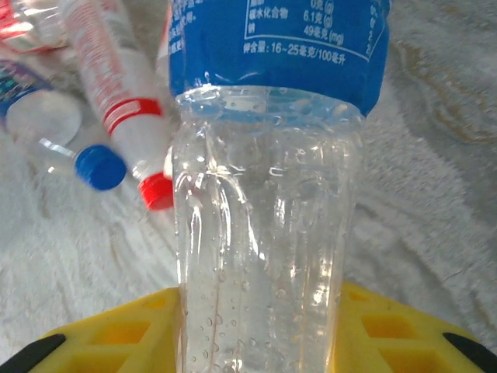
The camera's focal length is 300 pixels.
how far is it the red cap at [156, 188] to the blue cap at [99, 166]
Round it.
4 centimeters
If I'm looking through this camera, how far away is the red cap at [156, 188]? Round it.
20 centimeters
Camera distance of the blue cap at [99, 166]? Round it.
21 centimeters
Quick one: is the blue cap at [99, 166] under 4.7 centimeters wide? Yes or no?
yes
